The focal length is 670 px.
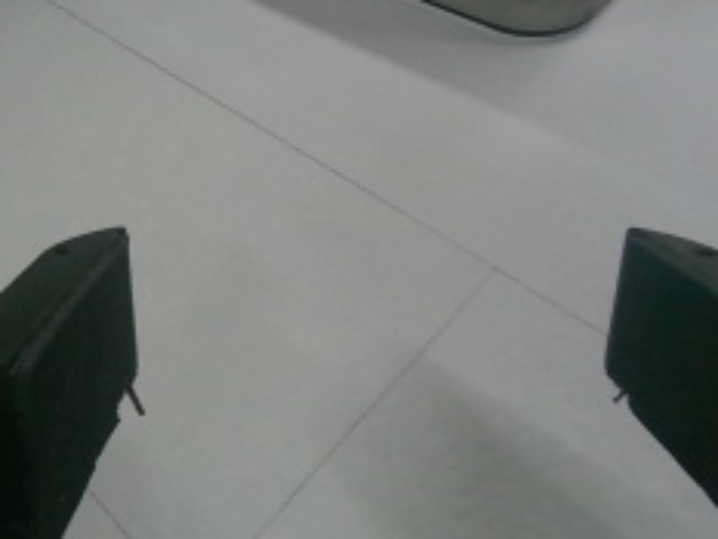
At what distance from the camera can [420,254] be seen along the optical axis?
158mm

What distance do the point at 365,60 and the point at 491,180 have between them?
0.190 feet

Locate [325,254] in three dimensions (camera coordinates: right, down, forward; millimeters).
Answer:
(-8, -4, 160)

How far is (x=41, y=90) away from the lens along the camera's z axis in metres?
0.199

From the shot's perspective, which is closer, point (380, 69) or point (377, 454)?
point (377, 454)

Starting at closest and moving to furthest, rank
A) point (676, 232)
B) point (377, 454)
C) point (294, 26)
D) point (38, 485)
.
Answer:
point (38, 485)
point (377, 454)
point (676, 232)
point (294, 26)

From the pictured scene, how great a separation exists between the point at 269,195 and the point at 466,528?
0.091 meters

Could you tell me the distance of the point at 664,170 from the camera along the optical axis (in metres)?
0.168

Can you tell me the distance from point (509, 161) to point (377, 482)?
87 mm

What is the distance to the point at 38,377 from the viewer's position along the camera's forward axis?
65mm

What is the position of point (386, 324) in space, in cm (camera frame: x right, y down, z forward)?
(0.6, 1.2, 14.9)

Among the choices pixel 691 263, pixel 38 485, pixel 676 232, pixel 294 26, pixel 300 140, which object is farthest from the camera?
pixel 294 26

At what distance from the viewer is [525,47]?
19.5 cm

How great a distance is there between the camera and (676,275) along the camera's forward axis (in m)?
0.087

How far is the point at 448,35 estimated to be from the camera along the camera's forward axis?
0.657 ft

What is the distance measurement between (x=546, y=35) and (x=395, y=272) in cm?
9.3

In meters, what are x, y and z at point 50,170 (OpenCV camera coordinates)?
(-0.086, -0.028, 0.180)

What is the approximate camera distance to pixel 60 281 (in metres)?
0.078

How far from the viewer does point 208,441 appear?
13.6cm

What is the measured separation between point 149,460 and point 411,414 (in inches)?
2.11

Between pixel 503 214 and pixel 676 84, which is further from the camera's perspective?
pixel 676 84

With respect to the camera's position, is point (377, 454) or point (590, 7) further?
point (590, 7)

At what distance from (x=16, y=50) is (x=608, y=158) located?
186mm
